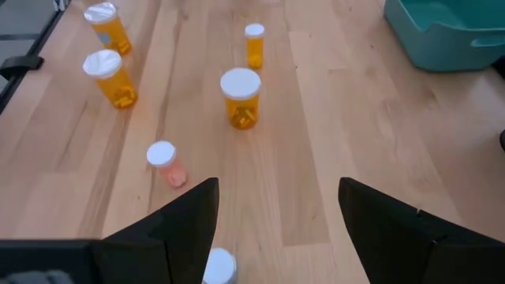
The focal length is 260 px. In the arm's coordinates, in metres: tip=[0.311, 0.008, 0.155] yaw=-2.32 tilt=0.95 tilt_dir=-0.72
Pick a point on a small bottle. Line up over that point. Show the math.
Small bottle: at (162, 153)
Going straight down, the gripper lands at: (272, 258)
Gap right in the picture ~ -0.102 m
Gap up in the picture ~ 0.082 m
Picture right, in the arm's axes = (cos(yaw), sin(yaw)) = (cos(-2.32), sin(-2.32)) = (-0.681, -0.732)
Picture up, in the arm's axes = (-sin(yaw), cos(yaw)) = (0.732, -0.681)
Move = gap right * picture right + gap up * picture up = -0.102 * (-0.681, -0.732) + 0.082 * (0.732, -0.681) = (0.129, 0.019) m
New position = tip + move = (0.311, 0.008) + (0.129, 0.019) = (0.440, 0.027) m
Distance to move = sqrt(0.129**2 + 0.019**2) = 0.130 m
Lined up to begin with (within 0.02 m)? 0.130 >= 0.02, so no
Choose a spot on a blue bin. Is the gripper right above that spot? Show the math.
Blue bin: at (450, 31)
Going straight down, the gripper lands at: (272, 258)
Gap right in the picture ~ 0.235 m
Gap up in the picture ~ 0.251 m
Picture right, in the arm's axes = (cos(yaw), sin(yaw)) = (cos(-2.32), sin(-2.32)) = (-0.681, -0.732)
Picture up, in the arm's axes = (-sin(yaw), cos(yaw)) = (0.732, -0.681)
Move = gap right * picture right + gap up * picture up = 0.235 * (-0.681, -0.732) + 0.251 * (0.732, -0.681) = (0.024, -0.343) m
New position = tip + move = (0.311, 0.008) + (0.024, -0.343) = (0.335, -0.335) m
Distance to move = sqrt(0.024**2 + (-0.343)**2) = 0.344 m
Lined up (within 0.02 m)? 0.344 >= 0.02, so no
